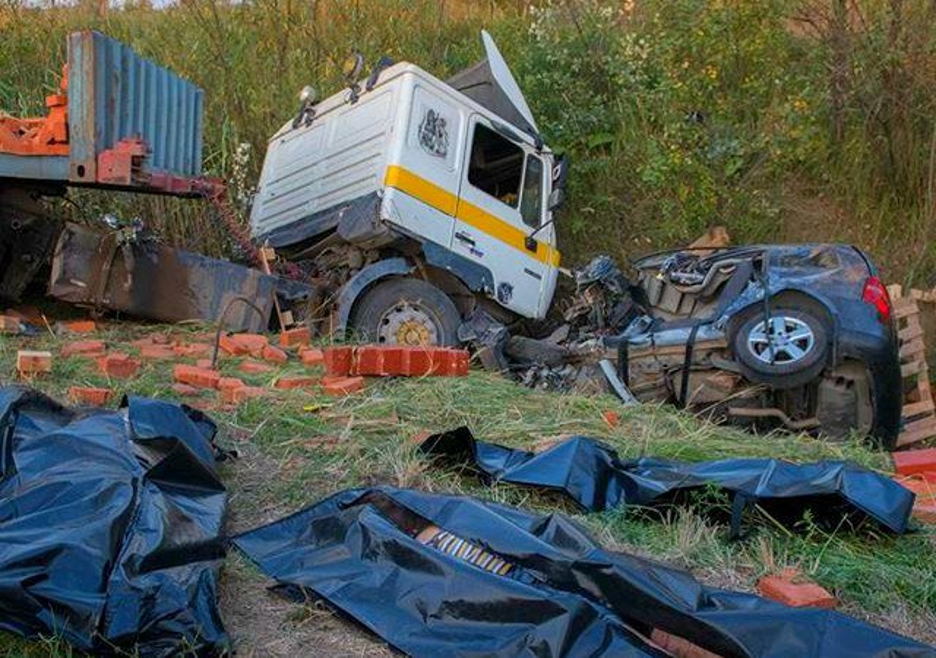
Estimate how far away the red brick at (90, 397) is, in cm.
566.0
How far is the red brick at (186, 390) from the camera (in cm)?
645.3
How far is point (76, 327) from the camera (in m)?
8.49
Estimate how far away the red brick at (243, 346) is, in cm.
800.0
